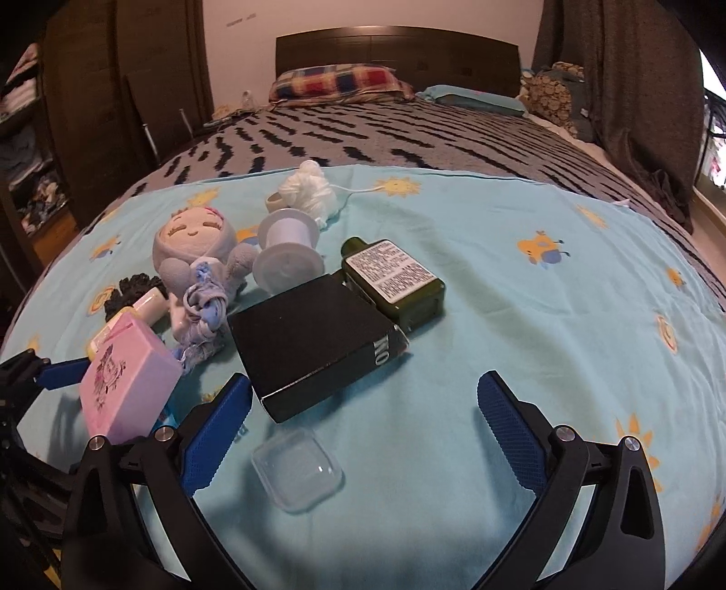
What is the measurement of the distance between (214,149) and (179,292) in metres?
0.715

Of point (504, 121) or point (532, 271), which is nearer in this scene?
point (532, 271)

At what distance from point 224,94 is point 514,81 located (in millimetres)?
1886

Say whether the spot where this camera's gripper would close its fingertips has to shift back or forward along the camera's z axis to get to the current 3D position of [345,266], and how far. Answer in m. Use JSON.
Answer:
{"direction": "forward", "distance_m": 0.049}

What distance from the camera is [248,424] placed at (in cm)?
12.8

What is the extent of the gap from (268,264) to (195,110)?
76.17 inches

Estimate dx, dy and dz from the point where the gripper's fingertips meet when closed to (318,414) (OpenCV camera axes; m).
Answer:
(-0.023, 0.022, 0.003)

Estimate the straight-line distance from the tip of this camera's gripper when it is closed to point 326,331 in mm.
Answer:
28

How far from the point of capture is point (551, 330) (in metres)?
0.148

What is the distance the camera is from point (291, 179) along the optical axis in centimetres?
24.1

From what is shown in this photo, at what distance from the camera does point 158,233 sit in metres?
0.192

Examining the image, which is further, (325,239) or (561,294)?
(325,239)

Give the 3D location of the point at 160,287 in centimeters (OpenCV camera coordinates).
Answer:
(-16.8, -0.9, 19.0)

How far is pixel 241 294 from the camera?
0.657 feet

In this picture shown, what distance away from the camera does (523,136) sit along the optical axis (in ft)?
2.249

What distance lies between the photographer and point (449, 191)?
1.014 ft

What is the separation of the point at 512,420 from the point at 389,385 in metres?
0.074

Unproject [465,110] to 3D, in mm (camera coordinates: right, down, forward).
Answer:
(467, -846, 987)

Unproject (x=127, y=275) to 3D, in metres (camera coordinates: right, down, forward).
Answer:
(-0.265, -0.027, 0.234)

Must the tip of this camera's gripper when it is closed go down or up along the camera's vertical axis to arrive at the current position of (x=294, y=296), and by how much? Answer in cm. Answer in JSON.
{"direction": "up", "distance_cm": 3.8}

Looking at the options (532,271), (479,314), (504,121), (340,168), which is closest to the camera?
(479,314)

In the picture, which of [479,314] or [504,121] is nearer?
[479,314]

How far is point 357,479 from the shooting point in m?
0.106

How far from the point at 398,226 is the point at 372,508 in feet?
0.710

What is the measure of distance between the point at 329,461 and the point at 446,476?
0.054 metres

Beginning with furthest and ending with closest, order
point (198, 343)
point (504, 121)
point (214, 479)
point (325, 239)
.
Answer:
point (504, 121) > point (325, 239) > point (198, 343) > point (214, 479)

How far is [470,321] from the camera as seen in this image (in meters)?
0.166
